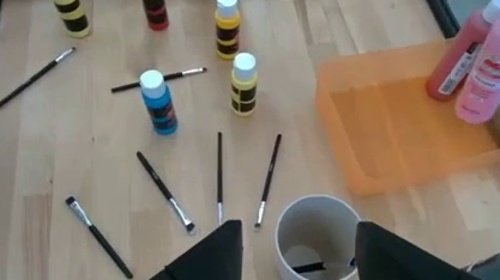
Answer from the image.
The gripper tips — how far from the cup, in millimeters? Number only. 341
